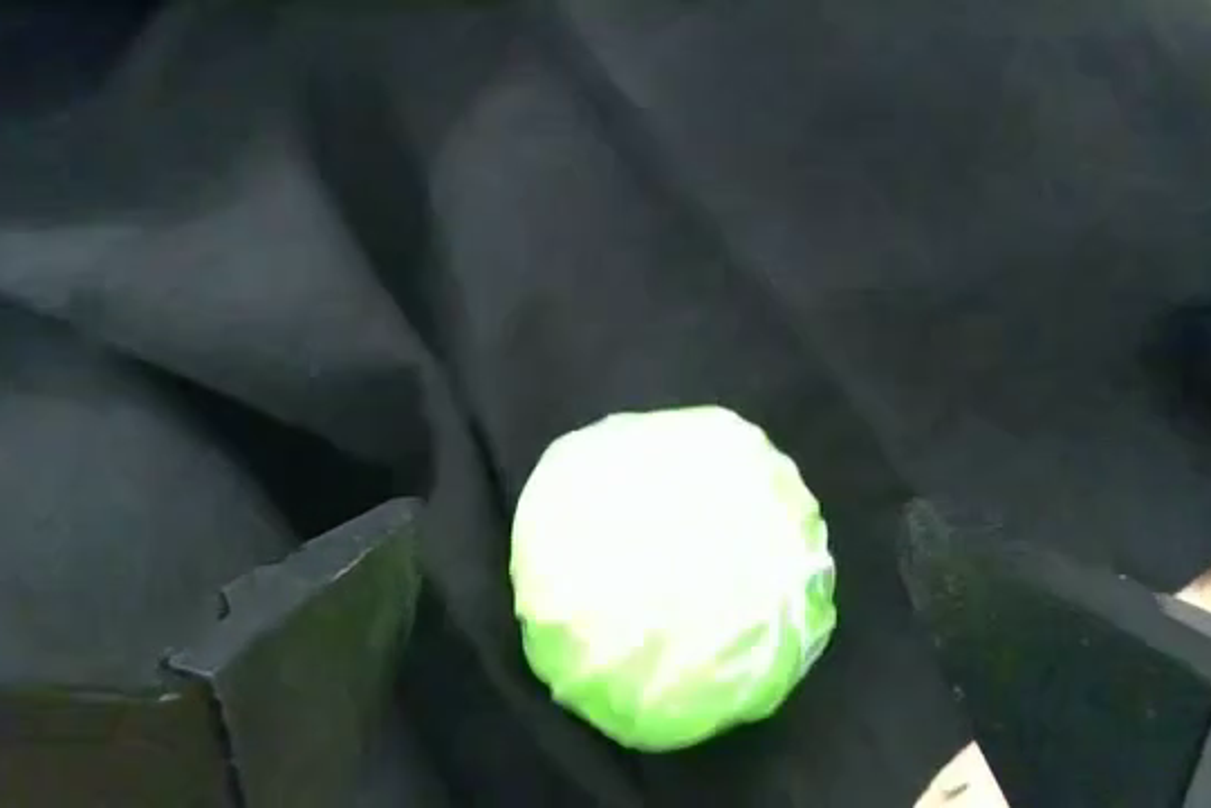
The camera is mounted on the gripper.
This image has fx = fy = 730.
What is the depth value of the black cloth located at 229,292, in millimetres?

113 mm

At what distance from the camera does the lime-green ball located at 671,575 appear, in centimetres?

9.6 cm

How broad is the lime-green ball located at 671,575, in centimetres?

4.6 cm

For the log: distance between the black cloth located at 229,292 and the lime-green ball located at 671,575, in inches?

3.2 in

